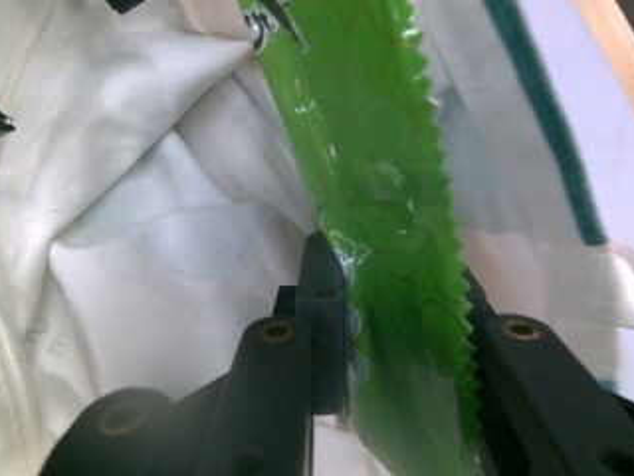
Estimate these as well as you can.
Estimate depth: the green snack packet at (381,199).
81 mm
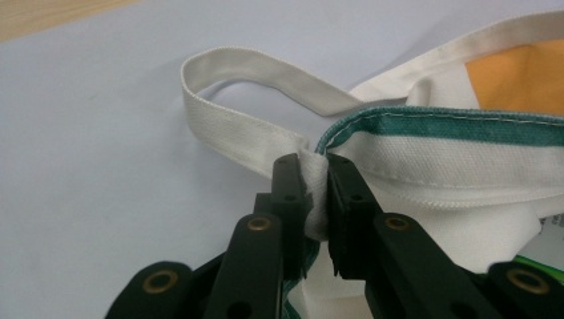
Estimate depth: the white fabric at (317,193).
94 mm
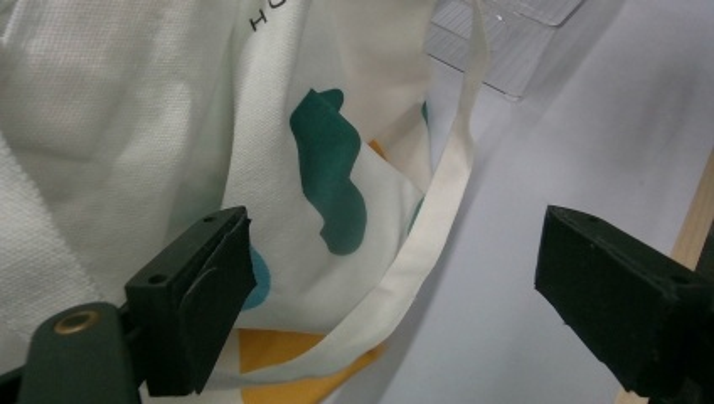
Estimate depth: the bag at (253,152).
135 mm
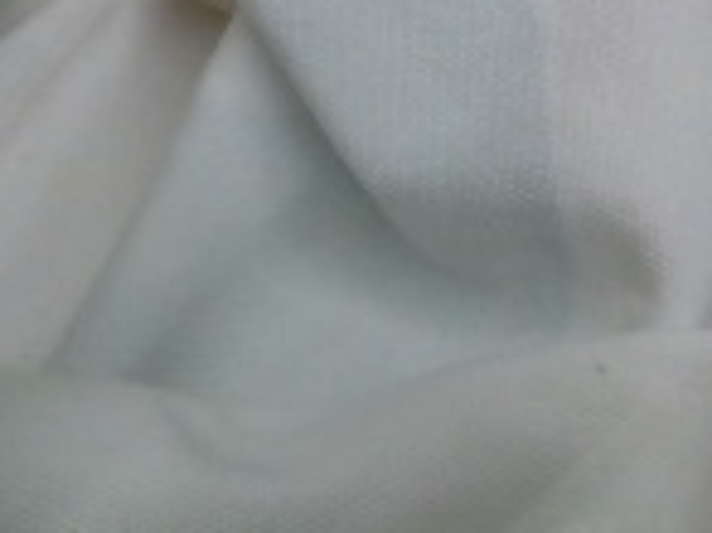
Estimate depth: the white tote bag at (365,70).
142 mm
